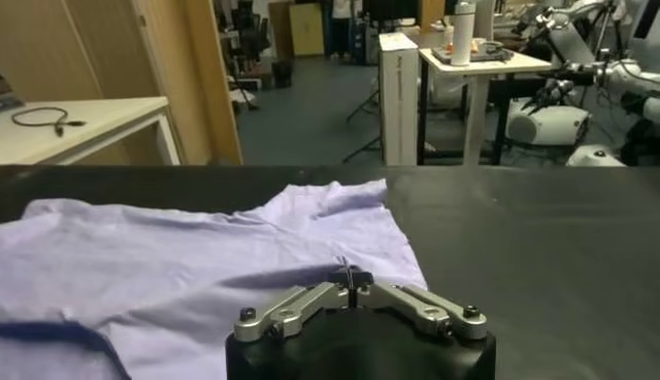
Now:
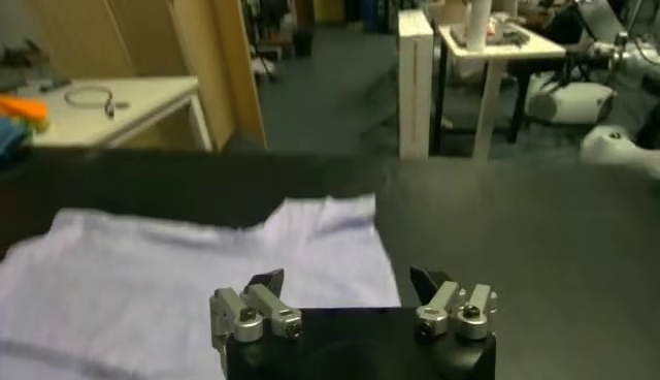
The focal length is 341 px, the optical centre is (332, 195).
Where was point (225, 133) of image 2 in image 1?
[200, 160]
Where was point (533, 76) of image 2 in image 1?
[512, 101]
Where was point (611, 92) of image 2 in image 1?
[586, 114]
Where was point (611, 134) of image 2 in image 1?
[595, 152]
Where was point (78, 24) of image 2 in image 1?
[44, 49]
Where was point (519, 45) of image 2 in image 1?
[503, 61]
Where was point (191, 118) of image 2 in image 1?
[159, 139]
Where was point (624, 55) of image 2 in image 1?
[607, 70]
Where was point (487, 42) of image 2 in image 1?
[471, 59]
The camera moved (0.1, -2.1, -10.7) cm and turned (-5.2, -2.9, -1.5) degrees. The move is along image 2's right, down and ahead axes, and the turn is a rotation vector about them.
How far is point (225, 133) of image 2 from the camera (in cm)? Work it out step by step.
Match in image 1: (200, 160)
Lens distortion: small
Without the rotation = (200, 160) rotated by (5.2, 2.9, 1.5) degrees = (219, 126)
Disparity in y = 126 - 133 = -7 px, too small to triangulate
Depth by eye ≈ 241.2 cm
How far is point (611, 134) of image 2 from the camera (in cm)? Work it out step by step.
Match in image 1: (595, 152)
Lens distortion: small
Without the rotation = (595, 152) rotated by (5.2, 2.9, 1.5) degrees = (630, 125)
Disparity in x = 630 - 611 = 19 px
Pixels from centre = 630 - 332 = 298 px
Depth = (focal length × move right - pixels from centre × move ahead) / disparity = (341 × 0.1 - 298 × (-10.7)) / 19 = (34.1 - (-3188.6)) / 19 = 3222.7 / 19 = 169.6 cm
